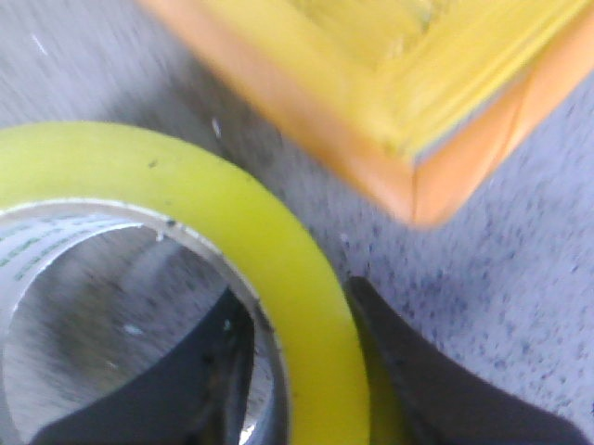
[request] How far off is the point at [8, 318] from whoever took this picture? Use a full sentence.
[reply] The point at [8, 318] has a depth from the camera of 14.2 cm.
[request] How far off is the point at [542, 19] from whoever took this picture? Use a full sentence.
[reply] The point at [542, 19] has a depth from the camera of 12.3 cm.
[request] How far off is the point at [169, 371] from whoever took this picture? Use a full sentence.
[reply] The point at [169, 371] has a depth from the camera of 7.1 cm.
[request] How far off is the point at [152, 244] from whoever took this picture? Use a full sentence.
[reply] The point at [152, 244] has a depth from the camera of 17.0 cm.
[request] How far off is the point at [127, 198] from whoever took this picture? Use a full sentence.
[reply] The point at [127, 198] has a depth from the camera of 8.2 cm.
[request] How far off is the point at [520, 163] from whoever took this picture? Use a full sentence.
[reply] The point at [520, 163] has a depth from the camera of 17.7 cm.
